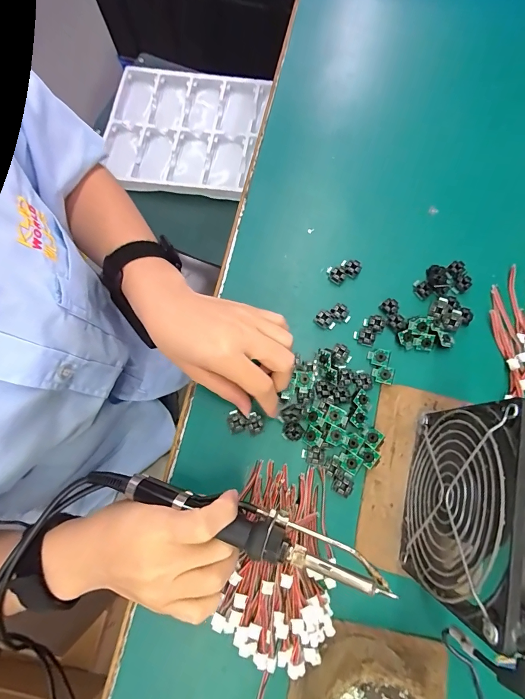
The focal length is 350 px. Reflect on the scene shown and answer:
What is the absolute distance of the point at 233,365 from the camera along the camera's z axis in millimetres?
246

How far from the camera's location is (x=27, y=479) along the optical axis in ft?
1.209

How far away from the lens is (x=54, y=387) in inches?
10.27

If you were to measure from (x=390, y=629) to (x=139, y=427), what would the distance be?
31.1 cm

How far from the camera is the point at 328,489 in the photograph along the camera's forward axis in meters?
0.285

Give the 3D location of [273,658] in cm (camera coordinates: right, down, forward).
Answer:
(0.7, 20.6, 23.2)

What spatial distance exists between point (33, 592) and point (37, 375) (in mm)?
152

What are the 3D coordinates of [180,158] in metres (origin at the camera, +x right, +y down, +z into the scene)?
(-0.161, -0.375, 0.685)

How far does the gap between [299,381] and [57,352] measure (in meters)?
0.184

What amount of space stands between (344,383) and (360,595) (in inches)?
6.37

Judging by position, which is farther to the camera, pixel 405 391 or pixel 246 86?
pixel 246 86

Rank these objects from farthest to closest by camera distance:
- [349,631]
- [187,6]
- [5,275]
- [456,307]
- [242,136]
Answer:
[187,6], [242,136], [456,307], [349,631], [5,275]

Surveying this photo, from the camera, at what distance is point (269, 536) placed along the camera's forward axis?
0.723 ft

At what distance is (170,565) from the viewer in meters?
0.216

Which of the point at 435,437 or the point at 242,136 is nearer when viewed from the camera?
the point at 435,437

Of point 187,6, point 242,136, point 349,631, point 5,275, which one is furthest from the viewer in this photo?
point 187,6

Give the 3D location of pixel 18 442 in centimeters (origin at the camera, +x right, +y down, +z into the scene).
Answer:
(-18.0, 6.9, 25.6)

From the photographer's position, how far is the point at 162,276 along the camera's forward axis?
0.286 meters

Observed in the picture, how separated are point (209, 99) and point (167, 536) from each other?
0.841 m

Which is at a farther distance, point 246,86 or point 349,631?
point 246,86

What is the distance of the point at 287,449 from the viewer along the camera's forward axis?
292mm

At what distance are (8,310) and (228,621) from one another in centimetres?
25.2

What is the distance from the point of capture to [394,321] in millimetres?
315
